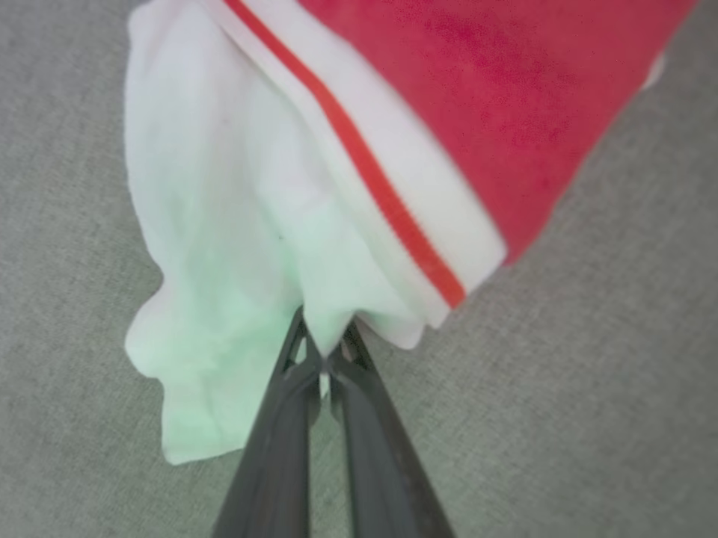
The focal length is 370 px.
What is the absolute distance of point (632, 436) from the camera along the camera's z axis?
0.377 ft

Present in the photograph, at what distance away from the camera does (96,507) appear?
0.424 feet

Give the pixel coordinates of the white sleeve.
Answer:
(207, 246)

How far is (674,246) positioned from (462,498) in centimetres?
9.6

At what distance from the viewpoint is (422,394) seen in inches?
4.51

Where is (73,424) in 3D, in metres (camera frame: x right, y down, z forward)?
(-0.107, 0.059, 0.128)

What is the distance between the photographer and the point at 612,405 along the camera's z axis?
4.47 inches

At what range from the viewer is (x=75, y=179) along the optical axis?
4.72 inches

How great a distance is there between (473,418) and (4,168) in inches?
7.48

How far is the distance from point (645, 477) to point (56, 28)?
0.248m

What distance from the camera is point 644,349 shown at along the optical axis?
0.111 m

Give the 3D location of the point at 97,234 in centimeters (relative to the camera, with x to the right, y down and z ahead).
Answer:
(-9.2, -1.2, 12.0)

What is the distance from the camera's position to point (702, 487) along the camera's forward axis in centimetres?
11.8

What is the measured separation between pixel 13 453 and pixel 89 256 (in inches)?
3.62

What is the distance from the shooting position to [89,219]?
12.0 centimetres
